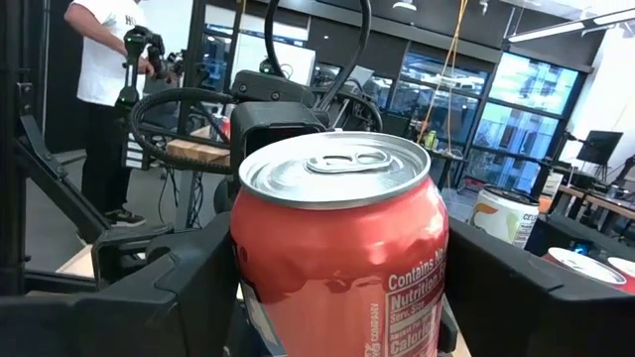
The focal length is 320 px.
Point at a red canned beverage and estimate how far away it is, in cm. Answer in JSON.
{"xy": [340, 228], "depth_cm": 7.5}
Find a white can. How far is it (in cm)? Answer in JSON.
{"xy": [506, 212], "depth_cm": 30.9}
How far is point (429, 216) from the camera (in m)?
0.083
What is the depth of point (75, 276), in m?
0.472
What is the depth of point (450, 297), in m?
0.093
